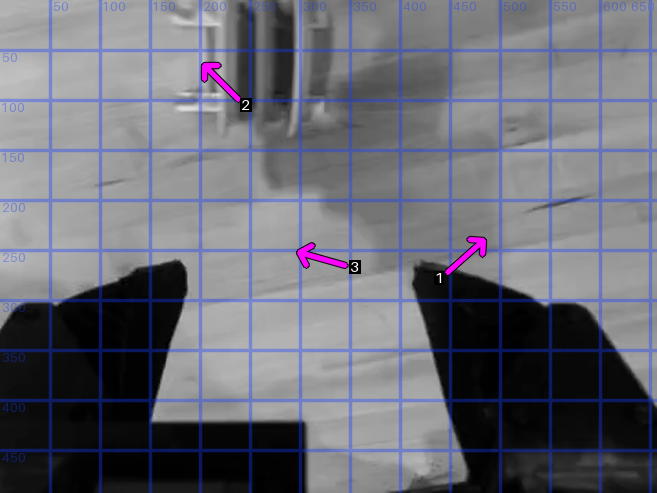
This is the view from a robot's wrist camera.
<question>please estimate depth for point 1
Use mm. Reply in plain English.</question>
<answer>Roughly 470 millimeters.</answer>
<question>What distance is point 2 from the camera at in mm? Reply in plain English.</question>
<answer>424 millimeters or so.</answer>
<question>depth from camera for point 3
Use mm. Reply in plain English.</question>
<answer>It's 473 millimeters away.</answer>
